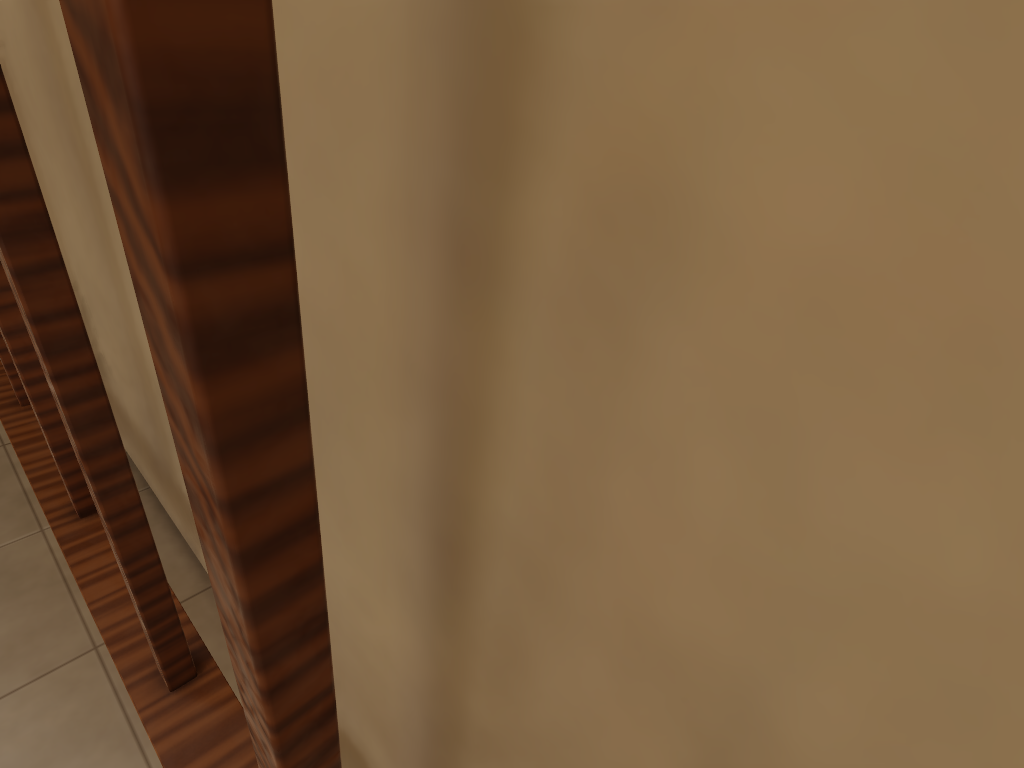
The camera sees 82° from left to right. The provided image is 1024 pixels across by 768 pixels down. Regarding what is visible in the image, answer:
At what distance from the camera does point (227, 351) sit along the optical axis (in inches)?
9.49

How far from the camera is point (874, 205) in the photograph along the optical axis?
244mm

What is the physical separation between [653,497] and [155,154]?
322 millimetres

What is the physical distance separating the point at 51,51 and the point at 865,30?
1.363 m

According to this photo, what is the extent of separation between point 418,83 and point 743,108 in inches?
9.50

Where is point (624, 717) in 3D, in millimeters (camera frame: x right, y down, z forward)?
(94, 278, 488)

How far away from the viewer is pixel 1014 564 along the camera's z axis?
25.1 cm

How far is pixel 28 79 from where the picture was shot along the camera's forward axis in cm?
126.4

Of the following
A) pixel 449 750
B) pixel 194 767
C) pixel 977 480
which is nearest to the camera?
pixel 977 480

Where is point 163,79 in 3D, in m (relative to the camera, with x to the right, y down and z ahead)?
(-0.109, -0.095, 0.182)

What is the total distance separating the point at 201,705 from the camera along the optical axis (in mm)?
1075

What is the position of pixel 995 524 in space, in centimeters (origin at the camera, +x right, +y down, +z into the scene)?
(20.7, 6.0, 25.1)

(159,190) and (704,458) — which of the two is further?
(704,458)

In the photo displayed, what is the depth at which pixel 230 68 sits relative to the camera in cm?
19.4

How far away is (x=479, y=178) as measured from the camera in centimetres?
40.2

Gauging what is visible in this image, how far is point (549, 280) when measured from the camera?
1.269 feet

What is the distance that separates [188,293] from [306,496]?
0.438 feet

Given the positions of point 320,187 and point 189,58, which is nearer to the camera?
point 189,58

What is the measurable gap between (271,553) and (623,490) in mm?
224

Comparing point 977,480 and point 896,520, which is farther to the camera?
point 896,520

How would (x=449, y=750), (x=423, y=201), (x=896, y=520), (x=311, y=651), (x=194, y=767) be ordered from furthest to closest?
(x=194, y=767)
(x=449, y=750)
(x=423, y=201)
(x=311, y=651)
(x=896, y=520)

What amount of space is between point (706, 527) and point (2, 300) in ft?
4.285

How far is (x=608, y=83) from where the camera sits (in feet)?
1.021
